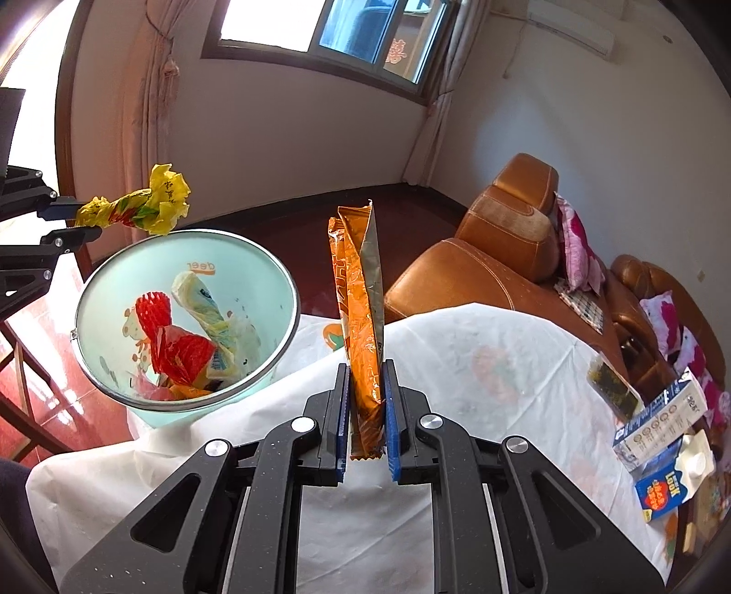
i need the depth for the brown leather sofa located at column 502, row 238
(Unit: inches) Just the number. -> 39.3
How far is the orange snack wrapper located at column 359, row 311 from me, looking through this camera, in inches? Just the number. -> 5.1
Between the spot at column 355, row 175 and the spot at column 333, row 58, what's the distance, in inches? Just the number. -> 35.0
If you measured straight from the spot at column 149, row 315 to the hanging white tablecloth located at column 480, row 365 with a ruler, what would you get, in inches? Just the number. -> 14.3
Looking at this photo, would you say the spot at column 437, row 213 is nearer to the camera than the spot at column 149, row 315? True or false? -> false
Q: distance between the orange snack wrapper located at column 359, row 311 and the brown leather sofa located at column 502, row 238, in inches? Just the number. -> 41.8
How far away does the hanging white tablecloth located at column 480, row 365 sit from the point where this was shot, in inches? Just the number. -> 9.3
Find the distance between the spot at column 355, row 175 and the camera. (Unit: inches) Just the number. -> 74.0
